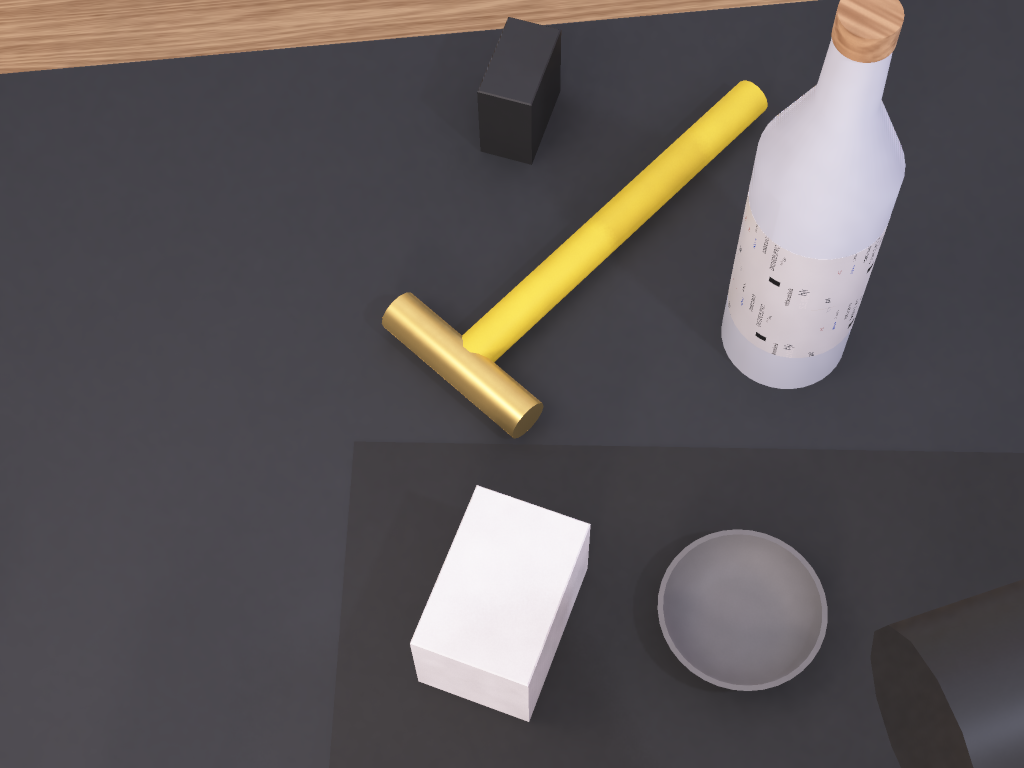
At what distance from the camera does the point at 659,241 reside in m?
1.04

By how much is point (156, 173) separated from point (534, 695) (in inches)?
17.06

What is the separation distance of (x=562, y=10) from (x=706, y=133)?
3.015 feet

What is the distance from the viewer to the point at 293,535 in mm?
953

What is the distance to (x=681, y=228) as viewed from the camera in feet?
3.43

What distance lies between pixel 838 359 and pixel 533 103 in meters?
0.24

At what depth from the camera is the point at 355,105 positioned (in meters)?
1.09

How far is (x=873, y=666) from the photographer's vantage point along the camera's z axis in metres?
0.57

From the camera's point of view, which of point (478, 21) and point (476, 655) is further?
point (478, 21)

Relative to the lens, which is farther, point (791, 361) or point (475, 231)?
point (475, 231)

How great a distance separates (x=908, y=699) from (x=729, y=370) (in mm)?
467

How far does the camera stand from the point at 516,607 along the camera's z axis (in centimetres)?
85.9

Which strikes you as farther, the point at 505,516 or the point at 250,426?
the point at 250,426

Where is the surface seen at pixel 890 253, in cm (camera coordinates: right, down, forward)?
(23.8, -8.2, 103.4)

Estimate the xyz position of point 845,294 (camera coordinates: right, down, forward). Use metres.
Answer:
(0.183, -0.049, 0.899)

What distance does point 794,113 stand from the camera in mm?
815

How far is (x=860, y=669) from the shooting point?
2.989 feet

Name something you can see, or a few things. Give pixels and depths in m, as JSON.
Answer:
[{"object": "bottle", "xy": [817, 209], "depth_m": 0.823}, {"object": "bowl", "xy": [742, 610], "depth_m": 0.923}]
